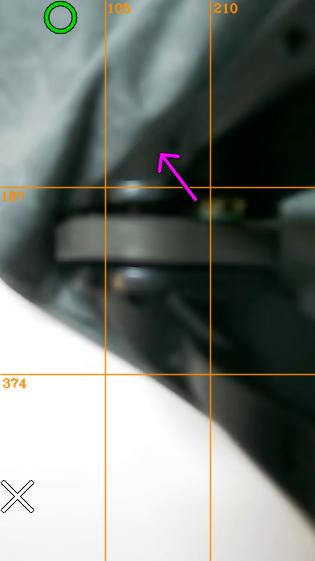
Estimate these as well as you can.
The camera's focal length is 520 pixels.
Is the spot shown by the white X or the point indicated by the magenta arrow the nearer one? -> point indicated by the magenta arrow
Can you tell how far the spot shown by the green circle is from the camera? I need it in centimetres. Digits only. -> 12.1
